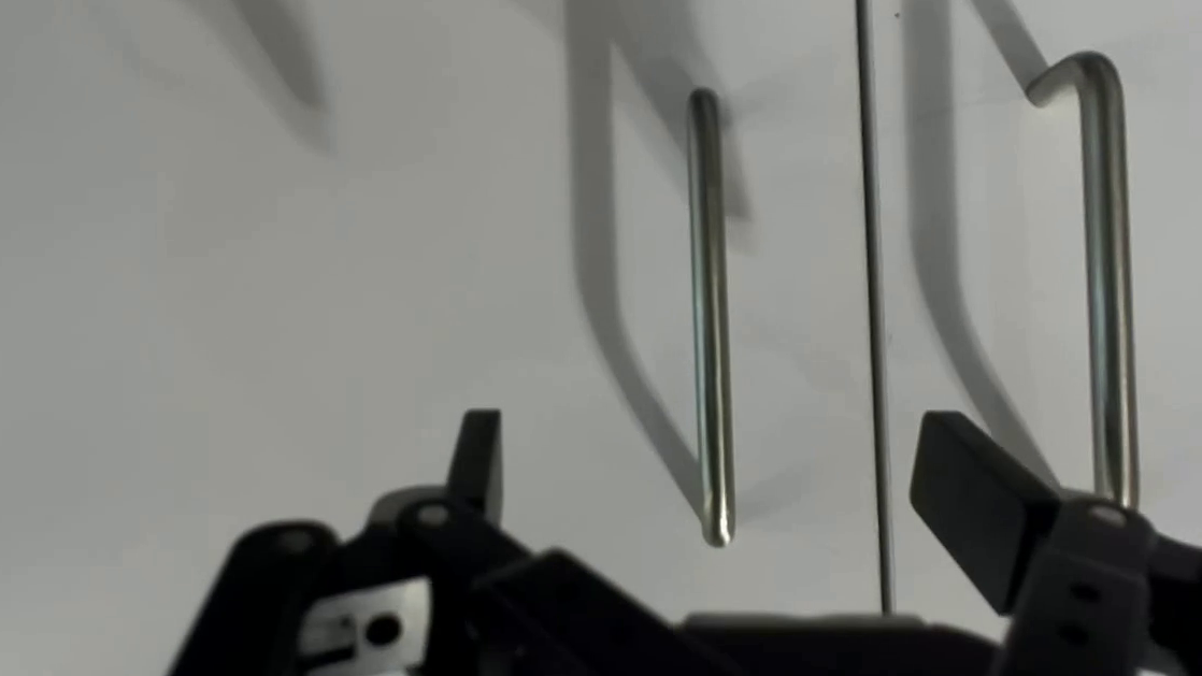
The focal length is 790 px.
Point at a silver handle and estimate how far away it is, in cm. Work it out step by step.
Location: (1085, 73)
Edge pixels: (1068, 56), (1138, 461)
Apparent size = sqrt((1138 - 1068)**2 + (461 - 56)**2) = 411 px
True size ~ 9.0 cm
Distance from the camera = focal length * true size / apparent size = 790 * 9.0 / 411 = 17.3 cm
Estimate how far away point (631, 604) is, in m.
0.09
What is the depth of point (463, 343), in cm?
21.7
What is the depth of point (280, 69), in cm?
22.3
